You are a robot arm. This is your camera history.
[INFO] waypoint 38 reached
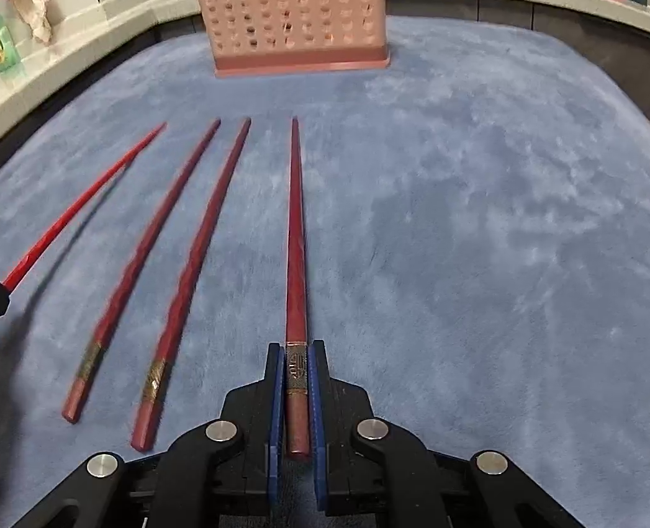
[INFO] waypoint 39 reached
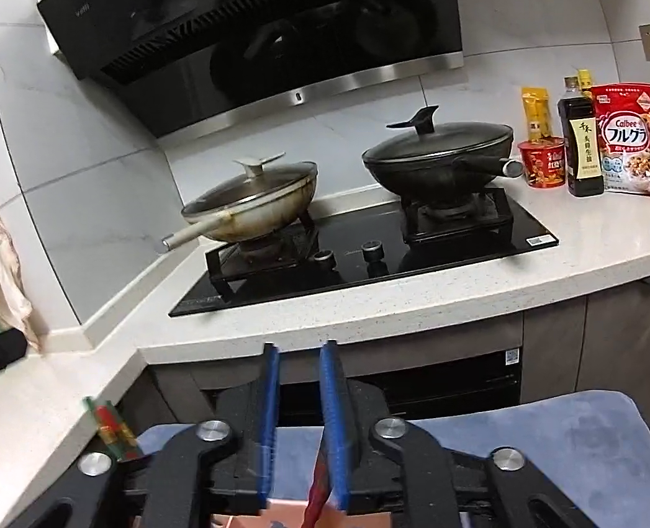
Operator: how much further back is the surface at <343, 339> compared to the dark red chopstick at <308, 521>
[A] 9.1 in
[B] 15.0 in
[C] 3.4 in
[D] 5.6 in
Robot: [B] 15.0 in
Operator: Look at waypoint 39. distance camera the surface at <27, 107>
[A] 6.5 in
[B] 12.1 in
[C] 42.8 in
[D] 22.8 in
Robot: [D] 22.8 in
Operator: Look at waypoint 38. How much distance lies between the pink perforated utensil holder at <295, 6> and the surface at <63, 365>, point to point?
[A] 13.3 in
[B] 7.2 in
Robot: [A] 13.3 in
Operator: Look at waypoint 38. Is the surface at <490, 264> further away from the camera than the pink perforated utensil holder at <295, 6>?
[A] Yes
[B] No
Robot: [B] No
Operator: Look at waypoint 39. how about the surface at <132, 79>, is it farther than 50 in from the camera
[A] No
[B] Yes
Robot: [A] No
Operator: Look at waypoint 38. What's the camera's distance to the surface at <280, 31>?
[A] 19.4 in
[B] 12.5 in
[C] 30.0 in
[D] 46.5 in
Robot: [B] 12.5 in
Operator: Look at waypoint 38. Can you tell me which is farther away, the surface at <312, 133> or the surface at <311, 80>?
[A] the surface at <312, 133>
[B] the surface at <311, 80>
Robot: [B] the surface at <311, 80>
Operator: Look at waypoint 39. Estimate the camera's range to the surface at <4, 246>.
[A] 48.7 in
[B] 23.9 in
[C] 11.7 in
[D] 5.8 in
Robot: [B] 23.9 in
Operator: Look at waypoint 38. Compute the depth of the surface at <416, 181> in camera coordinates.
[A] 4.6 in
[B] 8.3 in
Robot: [B] 8.3 in
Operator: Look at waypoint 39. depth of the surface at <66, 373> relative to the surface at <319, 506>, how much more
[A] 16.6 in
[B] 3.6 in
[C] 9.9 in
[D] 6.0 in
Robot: [A] 16.6 in
